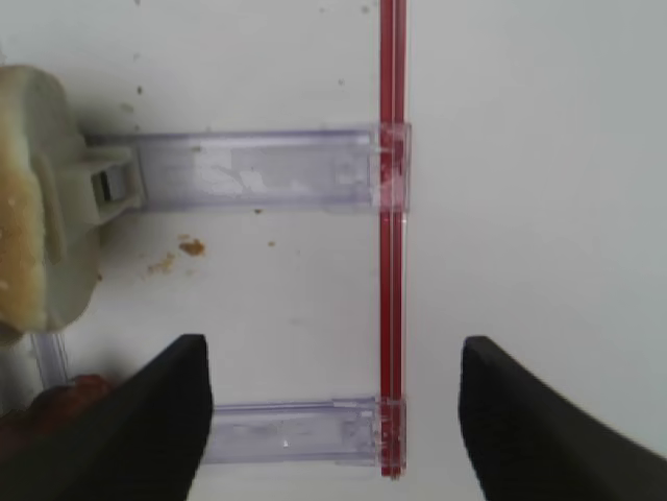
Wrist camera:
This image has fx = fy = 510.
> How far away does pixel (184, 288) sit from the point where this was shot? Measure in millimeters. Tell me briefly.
The camera sees pixel (184, 288) at a depth of 236mm.
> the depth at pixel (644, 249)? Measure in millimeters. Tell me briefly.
The estimated depth of pixel (644, 249) from the camera is 231mm.
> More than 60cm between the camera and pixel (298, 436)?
no
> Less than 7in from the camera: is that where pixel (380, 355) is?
no
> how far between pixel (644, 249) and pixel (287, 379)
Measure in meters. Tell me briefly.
A straight line from pixel (644, 249) to pixel (287, 379) would be 0.177m long.
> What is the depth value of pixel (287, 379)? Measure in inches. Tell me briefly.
Pixel (287, 379) is at a depth of 9.9in.
